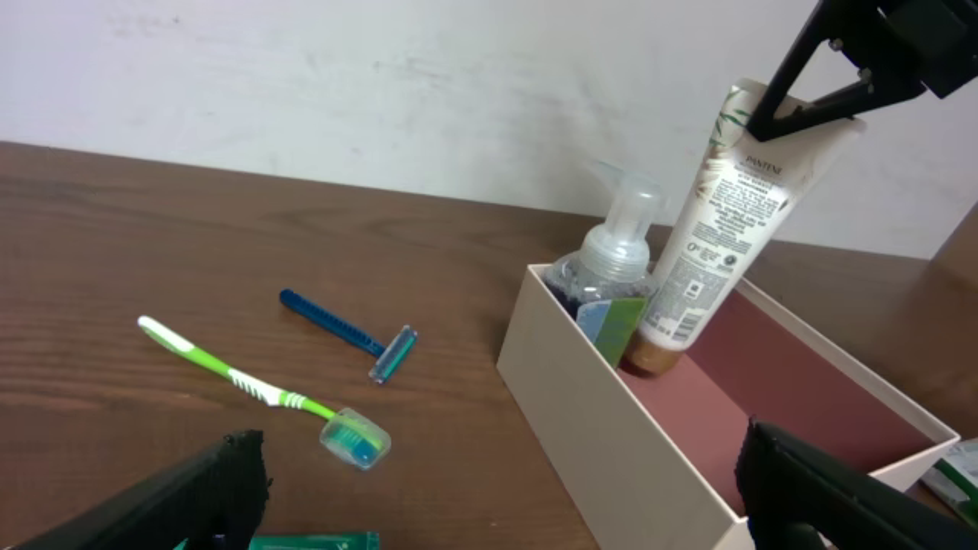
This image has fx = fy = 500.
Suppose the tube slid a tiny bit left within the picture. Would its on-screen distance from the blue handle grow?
no
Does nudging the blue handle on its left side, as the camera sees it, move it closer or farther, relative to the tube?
closer
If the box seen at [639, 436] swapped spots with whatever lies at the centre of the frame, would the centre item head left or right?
right
